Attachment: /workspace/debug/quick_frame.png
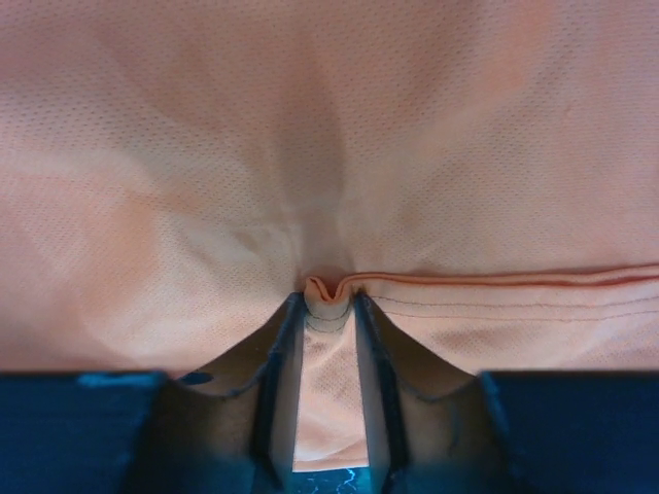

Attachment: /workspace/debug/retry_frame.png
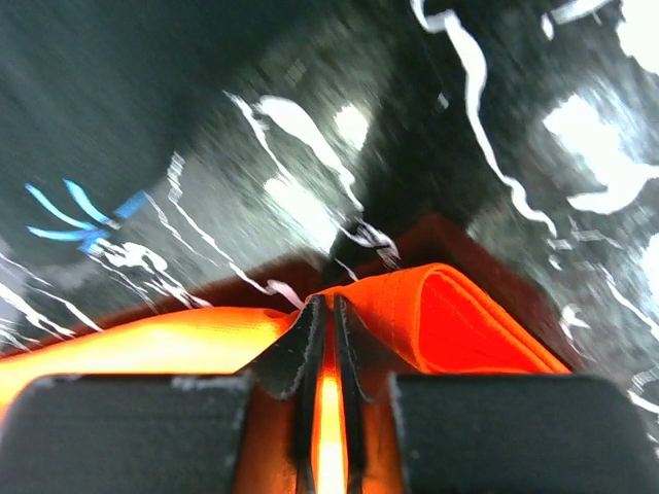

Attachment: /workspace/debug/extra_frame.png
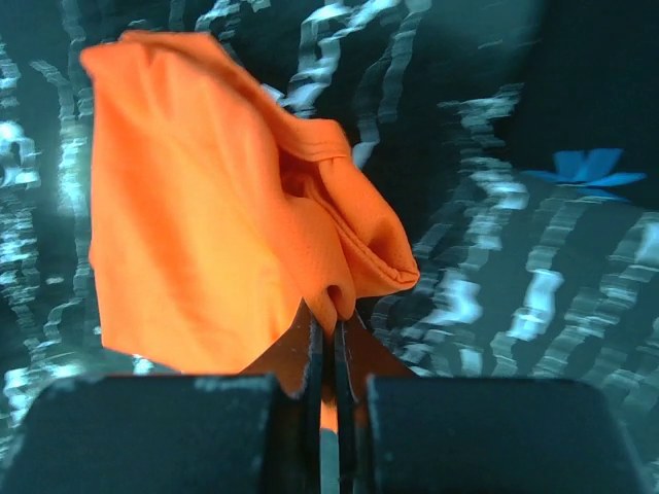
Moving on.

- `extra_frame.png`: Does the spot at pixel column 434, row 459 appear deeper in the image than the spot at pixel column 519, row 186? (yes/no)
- no
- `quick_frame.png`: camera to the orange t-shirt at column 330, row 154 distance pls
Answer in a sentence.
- The distance from the camera to the orange t-shirt at column 330, row 154 is 11.3 centimetres.
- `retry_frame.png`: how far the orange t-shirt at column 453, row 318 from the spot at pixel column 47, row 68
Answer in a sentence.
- The 3D distance between the orange t-shirt at column 453, row 318 and the spot at pixel column 47, row 68 comes to 12.8 centimetres.
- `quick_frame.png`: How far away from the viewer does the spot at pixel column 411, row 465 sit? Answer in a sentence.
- The distance between the lens and the spot at pixel column 411, row 465 is 6.1 centimetres.
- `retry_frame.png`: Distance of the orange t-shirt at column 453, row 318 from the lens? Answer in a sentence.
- The camera sees the orange t-shirt at column 453, row 318 at a depth of 12.7 centimetres.
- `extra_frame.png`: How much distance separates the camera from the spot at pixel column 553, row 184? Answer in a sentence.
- Measured from the camera, the spot at pixel column 553, row 184 is 24.6 centimetres away.
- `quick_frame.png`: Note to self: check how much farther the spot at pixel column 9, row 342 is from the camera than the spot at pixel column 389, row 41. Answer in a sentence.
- From the viewpoint, the spot at pixel column 9, row 342 is farther than the spot at pixel column 389, row 41 by approximately 8.4 centimetres.
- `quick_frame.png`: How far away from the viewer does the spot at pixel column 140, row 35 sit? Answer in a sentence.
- The spot at pixel column 140, row 35 is at a depth of 9.4 centimetres.
